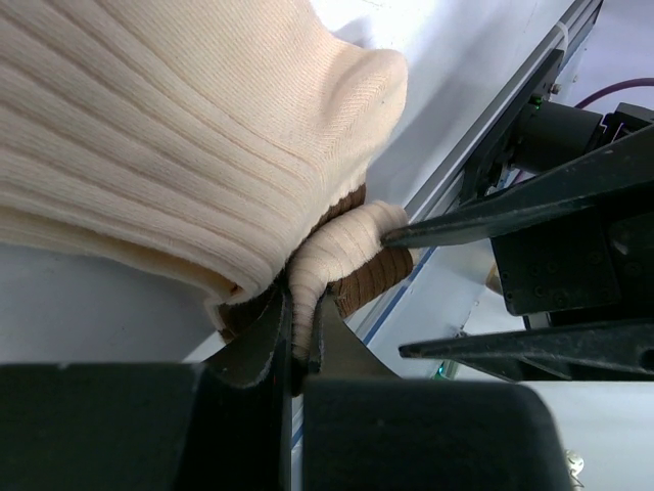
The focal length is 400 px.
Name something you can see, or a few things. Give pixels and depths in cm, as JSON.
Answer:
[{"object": "socks", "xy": [184, 153], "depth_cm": 9.2}]

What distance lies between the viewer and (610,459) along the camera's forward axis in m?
1.040

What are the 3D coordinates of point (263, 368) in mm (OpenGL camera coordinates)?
(-12, -23, -75)

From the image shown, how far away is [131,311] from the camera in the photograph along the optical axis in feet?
0.356

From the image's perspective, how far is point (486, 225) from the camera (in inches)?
5.95

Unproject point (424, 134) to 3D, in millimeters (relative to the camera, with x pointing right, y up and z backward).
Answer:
(55, 63, -222)

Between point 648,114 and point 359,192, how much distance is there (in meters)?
0.281

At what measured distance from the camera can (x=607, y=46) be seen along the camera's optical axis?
1.740 feet

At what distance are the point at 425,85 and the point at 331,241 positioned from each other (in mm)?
103

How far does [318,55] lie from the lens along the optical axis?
11.6 centimetres

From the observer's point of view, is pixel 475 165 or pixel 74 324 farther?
pixel 475 165

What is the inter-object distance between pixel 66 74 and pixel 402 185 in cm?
18.1

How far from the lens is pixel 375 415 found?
0.032m

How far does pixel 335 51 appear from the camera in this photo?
0.121 metres

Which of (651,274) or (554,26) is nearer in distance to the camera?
(651,274)

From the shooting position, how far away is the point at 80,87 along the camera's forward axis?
0.072 metres

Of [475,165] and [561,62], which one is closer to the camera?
[475,165]
